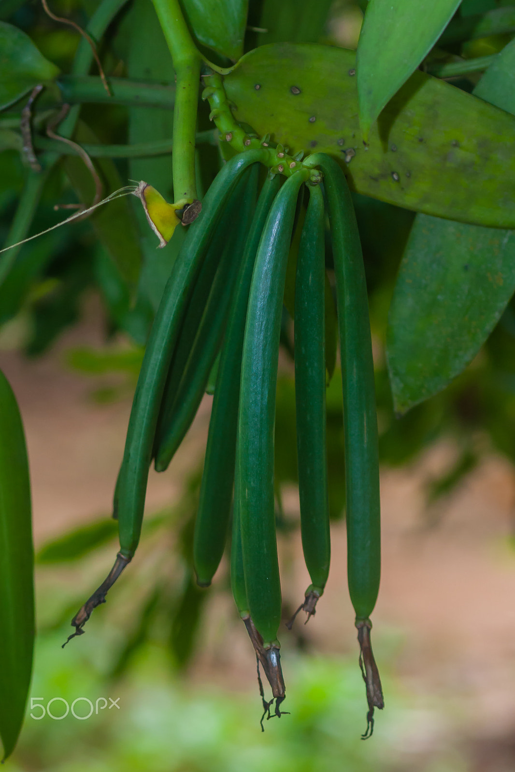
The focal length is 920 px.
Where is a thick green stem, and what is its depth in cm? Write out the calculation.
Position in the image: (185, 130)
Edge pixels: (184, 200), (190, 60)
Size in pixels = sqrt((190 - 184)^2 + (200 - 60)^2) = 140 px
Physical size ≈ 4.6 cm
Depth = focal length * physical size / size in pixels = 920 * 4.6 / 140 = 30.2 cm
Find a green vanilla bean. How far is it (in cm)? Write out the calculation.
Position in the image: (358, 421)
Edge pixels: (330, 158), (372, 727)
Size in pixels = sqrt((372 - 330)^2 + (727 - 158)^2) = 571 px
Physical size ≈ 18.8 cm
Depth = focal length * physical size / size in pixels = 920 * 18.8 / 571 = 30.3 cm
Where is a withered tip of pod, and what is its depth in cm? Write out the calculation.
Position in the image: (369, 675)
Edge pixels: (364, 619), (371, 735)
Size in pixels = sqrt((371 - 364)^2 + (735 - 619)^2) = 116 px
Physical size ≈ 3.8 cm
Depth = focal length * physical size / size in pixels = 920 * 3.8 / 116 = 30.1 cm
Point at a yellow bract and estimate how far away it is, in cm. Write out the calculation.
Position in the image: (159, 212)
Edge pixels: (142, 181), (172, 235)
Size in pixels = sqrt((172 - 142)^2 + (235 - 181)^2) = 62 px
Physical size ≈ 1.9 cm
Depth = focal length * physical size / size in pixels = 920 * 1.9 / 62 = 28.2 cm
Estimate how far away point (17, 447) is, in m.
0.352
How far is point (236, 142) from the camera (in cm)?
31.8
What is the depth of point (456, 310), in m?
0.354
